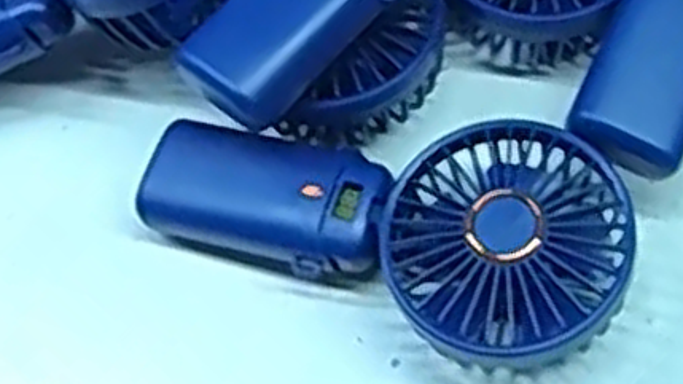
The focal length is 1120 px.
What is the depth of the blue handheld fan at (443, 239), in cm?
40.3
